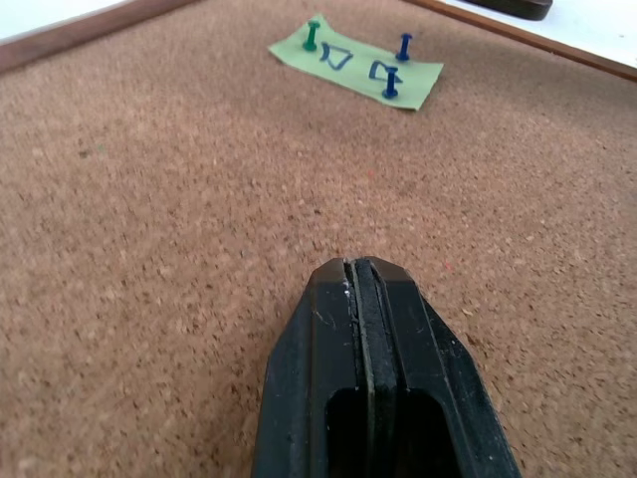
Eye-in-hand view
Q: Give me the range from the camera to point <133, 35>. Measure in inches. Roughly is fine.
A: About 7in from the camera.
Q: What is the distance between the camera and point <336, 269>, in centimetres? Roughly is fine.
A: About 9cm.
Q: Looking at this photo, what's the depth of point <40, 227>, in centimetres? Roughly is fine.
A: That's 11cm.
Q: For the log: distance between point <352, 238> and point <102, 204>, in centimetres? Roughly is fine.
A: They're about 8cm apart.
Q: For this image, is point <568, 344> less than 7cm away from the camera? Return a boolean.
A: false
